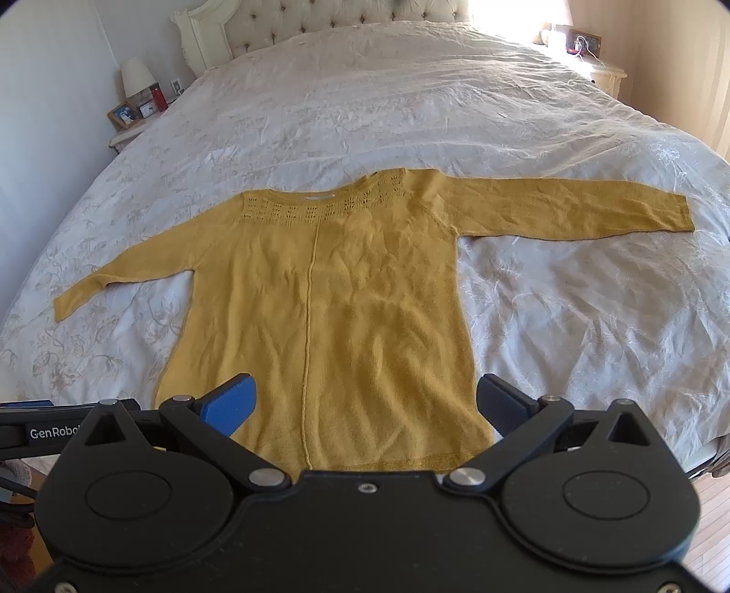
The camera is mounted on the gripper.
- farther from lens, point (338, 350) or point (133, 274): point (133, 274)
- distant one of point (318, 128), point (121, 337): point (318, 128)
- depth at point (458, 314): 366mm
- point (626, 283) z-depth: 338mm
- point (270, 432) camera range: 322mm
